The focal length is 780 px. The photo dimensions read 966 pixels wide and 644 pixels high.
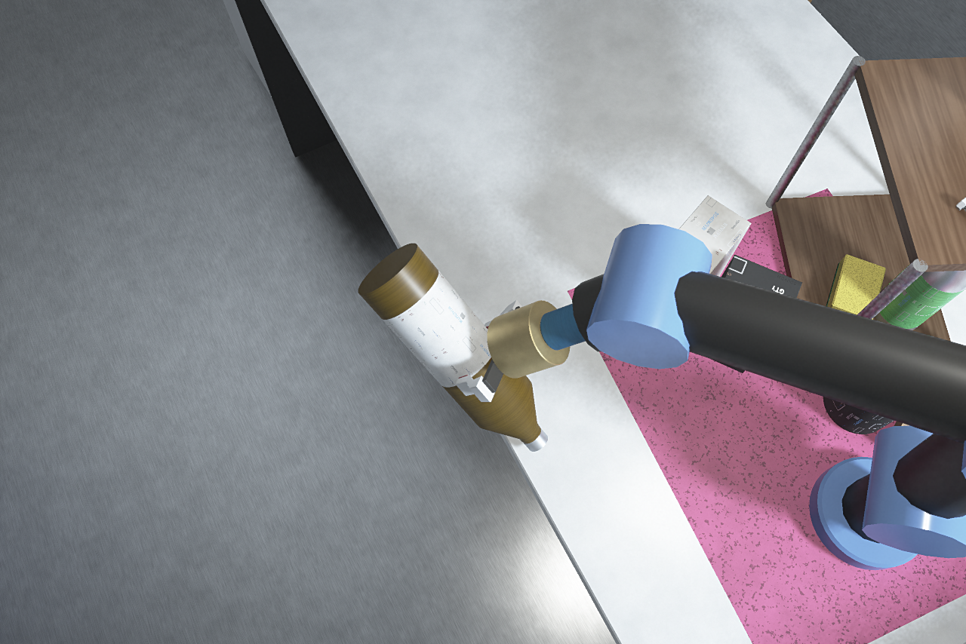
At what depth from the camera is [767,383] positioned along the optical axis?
1.068 m

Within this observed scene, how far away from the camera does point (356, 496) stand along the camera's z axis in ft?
6.232

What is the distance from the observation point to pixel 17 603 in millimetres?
1804

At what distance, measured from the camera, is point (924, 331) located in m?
1.081

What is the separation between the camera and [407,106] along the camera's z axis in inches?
49.69

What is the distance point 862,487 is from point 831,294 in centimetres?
29.2

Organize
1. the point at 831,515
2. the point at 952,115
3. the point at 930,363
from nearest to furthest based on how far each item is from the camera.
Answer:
the point at 930,363, the point at 952,115, the point at 831,515

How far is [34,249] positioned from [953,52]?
282.4 cm

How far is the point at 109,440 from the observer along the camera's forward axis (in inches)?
77.13

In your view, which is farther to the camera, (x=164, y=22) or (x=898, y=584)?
(x=164, y=22)

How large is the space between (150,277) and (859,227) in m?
1.776

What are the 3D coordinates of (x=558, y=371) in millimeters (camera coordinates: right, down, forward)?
(104, 68, 1077)

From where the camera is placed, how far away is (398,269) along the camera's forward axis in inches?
34.20

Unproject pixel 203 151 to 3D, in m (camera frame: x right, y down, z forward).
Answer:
(-0.830, -0.505, 2.312)

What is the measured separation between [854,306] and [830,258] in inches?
3.76

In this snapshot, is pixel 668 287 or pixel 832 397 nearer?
pixel 832 397

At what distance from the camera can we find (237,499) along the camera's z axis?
1898 millimetres
